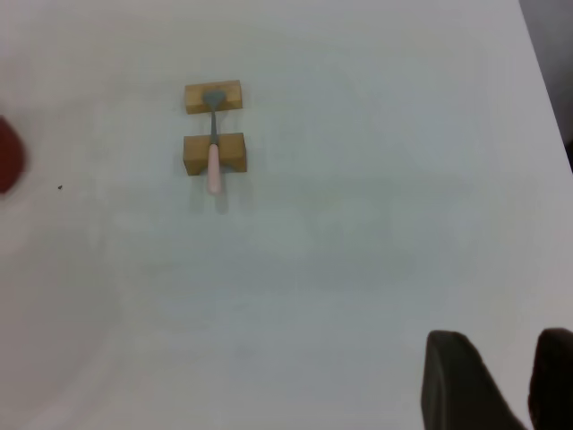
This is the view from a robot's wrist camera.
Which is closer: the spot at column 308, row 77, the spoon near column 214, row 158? spoon near column 214, row 158
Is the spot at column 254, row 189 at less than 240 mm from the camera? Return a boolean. false
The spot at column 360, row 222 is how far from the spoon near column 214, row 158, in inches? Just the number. 6
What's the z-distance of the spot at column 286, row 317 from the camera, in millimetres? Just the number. 496
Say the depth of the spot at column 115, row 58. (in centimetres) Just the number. 66
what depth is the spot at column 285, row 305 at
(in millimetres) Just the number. 502
